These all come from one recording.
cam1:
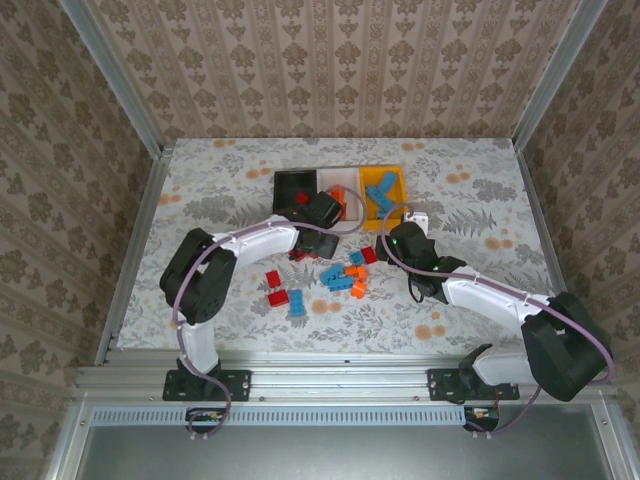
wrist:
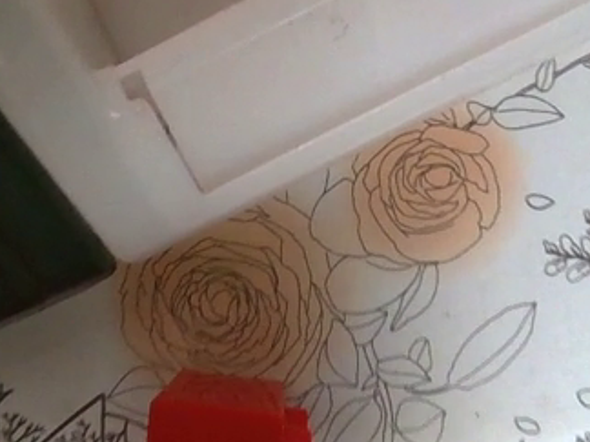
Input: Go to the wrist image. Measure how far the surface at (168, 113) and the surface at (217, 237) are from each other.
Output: 4.5 cm
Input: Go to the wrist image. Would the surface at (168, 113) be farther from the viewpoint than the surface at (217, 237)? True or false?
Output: False
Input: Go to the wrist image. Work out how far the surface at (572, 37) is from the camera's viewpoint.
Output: 10.5 cm
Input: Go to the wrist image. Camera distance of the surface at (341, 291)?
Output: 13.0 cm
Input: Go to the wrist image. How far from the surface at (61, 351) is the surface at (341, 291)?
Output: 5.4 cm
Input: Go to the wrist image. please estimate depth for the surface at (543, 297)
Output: 13.1 cm
